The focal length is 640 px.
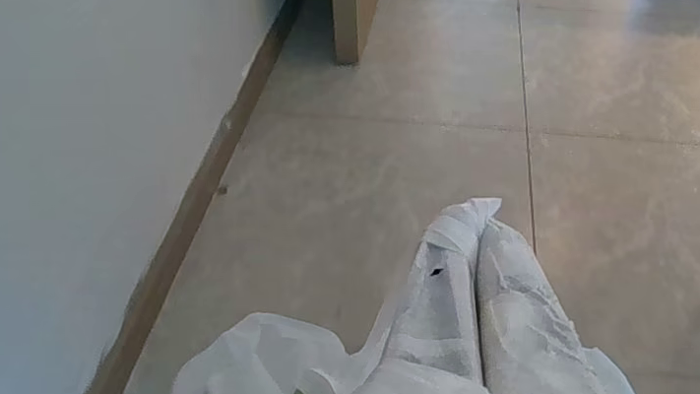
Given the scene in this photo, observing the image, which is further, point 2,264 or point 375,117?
point 375,117

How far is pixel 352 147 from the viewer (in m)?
1.339

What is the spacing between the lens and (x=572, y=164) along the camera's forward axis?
4.196ft

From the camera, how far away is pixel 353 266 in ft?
3.543

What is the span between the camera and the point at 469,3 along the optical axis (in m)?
1.843

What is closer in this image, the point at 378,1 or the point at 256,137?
the point at 256,137

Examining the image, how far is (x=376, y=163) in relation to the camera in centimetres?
129.7

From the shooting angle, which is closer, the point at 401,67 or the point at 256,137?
the point at 256,137

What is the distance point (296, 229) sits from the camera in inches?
45.38

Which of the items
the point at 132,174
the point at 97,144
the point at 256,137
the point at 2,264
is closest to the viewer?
the point at 2,264

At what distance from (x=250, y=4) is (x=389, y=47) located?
1.230ft

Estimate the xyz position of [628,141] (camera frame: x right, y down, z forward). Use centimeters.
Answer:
(59.5, -11.9, 133.2)

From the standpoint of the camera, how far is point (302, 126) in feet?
4.590

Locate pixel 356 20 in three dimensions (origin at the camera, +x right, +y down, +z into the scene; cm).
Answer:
(1.9, -40.1, 151.8)

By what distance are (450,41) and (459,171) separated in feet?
1.763

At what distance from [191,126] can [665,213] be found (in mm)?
881

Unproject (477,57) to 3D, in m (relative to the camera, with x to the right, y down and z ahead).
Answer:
(0.320, -0.344, 1.612)

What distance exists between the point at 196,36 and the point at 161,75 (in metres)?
0.162

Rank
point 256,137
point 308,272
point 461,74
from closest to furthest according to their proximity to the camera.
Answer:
1. point 308,272
2. point 256,137
3. point 461,74

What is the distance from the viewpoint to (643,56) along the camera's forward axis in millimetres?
1606

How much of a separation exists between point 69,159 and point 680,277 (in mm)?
945

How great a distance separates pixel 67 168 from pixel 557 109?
1.036 metres

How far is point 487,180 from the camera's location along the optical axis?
1239 millimetres
